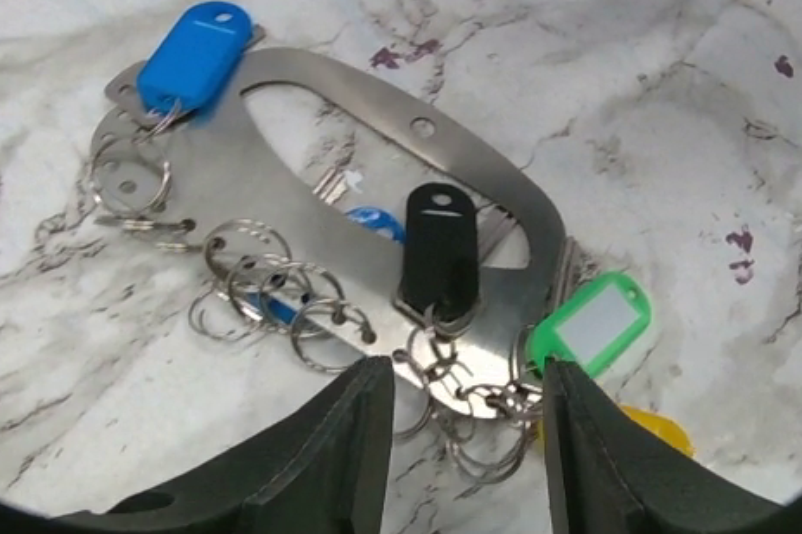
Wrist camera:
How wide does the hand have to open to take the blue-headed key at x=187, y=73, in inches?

Close to 0.9 inches.

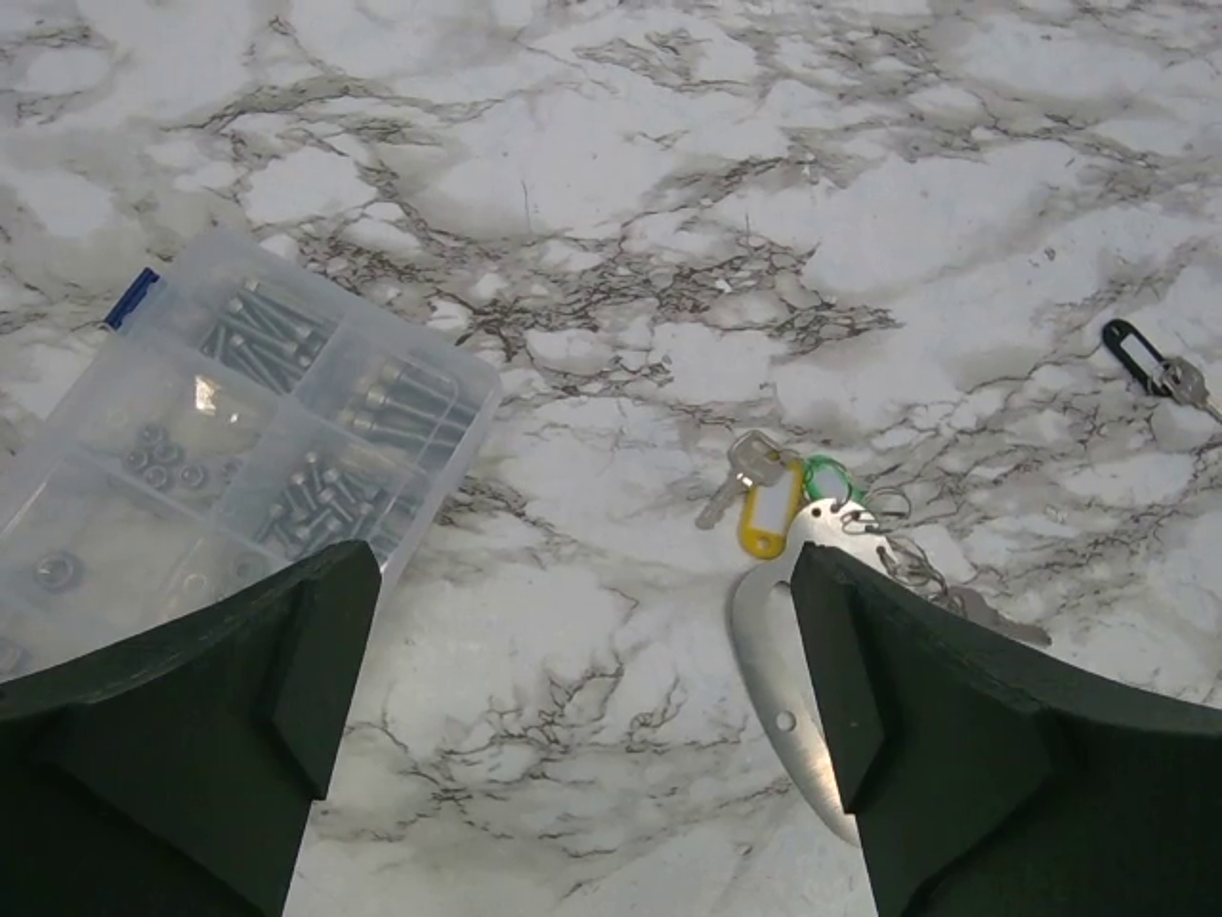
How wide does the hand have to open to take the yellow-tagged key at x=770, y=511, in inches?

Close to 0.9 inches.

